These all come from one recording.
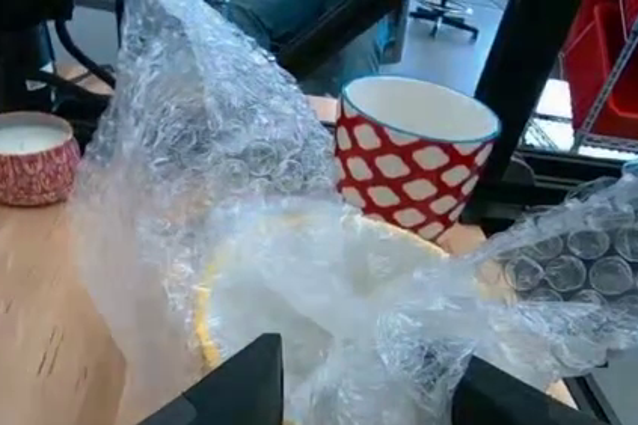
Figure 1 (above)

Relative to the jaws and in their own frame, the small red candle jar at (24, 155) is 7 inches to the left, 1 inch up and 7 inches forward.
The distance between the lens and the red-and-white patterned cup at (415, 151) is 9 inches.
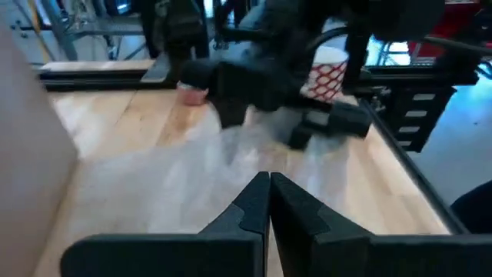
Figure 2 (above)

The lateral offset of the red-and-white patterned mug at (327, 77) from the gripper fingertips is 4 inches to the right.
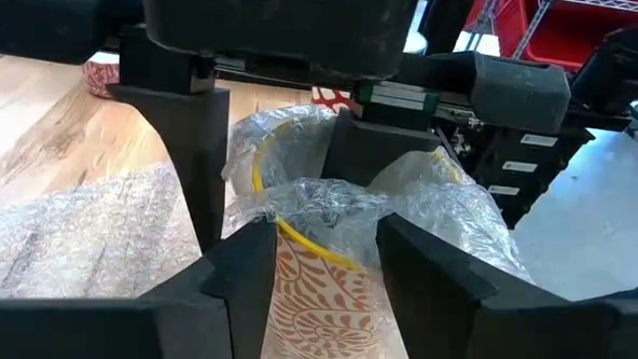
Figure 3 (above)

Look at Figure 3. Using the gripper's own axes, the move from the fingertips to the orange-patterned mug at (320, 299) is 0 inches to the left, 1 inch down and 0 inches back.
